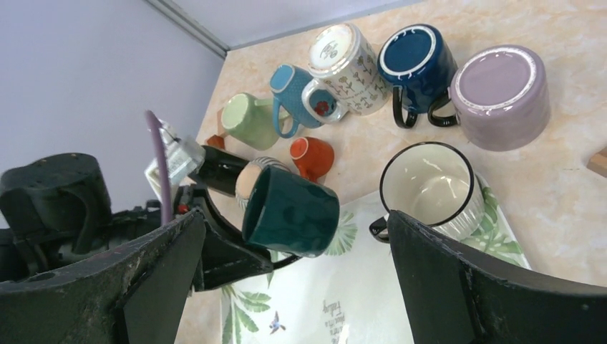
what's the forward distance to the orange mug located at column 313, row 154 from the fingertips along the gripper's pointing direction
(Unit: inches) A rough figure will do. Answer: 10 inches.
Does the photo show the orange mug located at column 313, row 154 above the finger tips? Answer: Yes.
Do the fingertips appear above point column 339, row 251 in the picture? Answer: Yes.
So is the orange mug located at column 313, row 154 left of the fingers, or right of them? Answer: Right.
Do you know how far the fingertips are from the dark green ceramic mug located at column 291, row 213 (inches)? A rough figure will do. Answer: 6 inches.
